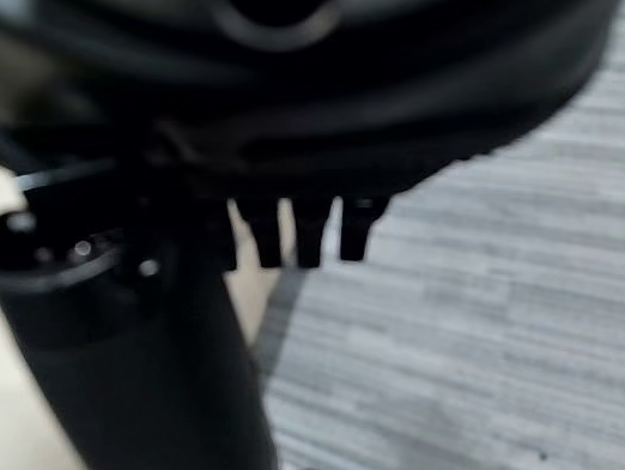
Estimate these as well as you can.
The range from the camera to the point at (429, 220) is 816 mm.
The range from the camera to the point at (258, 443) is 76 mm.
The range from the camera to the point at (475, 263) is 749 mm.
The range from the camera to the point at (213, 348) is 65 mm.
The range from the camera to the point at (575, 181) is 817 mm.
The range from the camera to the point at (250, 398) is 75 mm.
